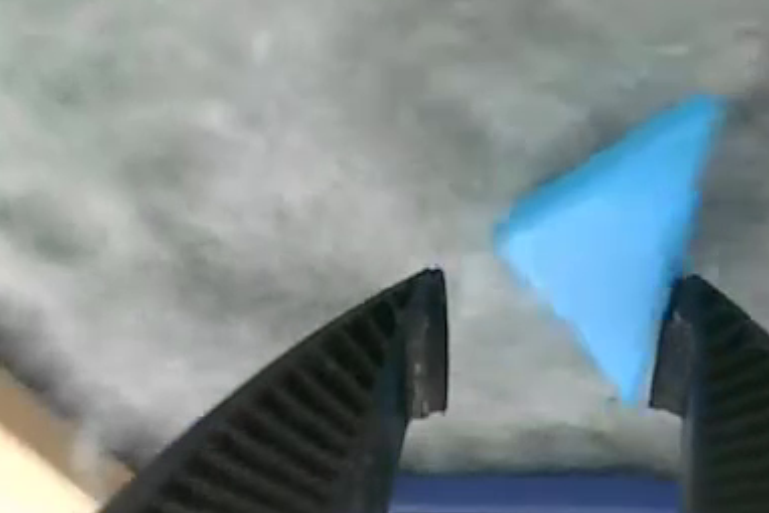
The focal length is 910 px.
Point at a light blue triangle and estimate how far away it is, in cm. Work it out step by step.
Location: (625, 216)
Endpoints: (496, 228), (685, 253)
Size in pixels = sqrt((685 - 496)^2 + (253 - 228)^2) = 191 px
Physical size: about 2.5 cm
Depth = focal length * physical size / size in pixels = 910 * 2.5 / 191 = 11.9 cm
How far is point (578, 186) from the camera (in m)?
0.11
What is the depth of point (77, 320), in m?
0.14
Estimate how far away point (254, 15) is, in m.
0.12
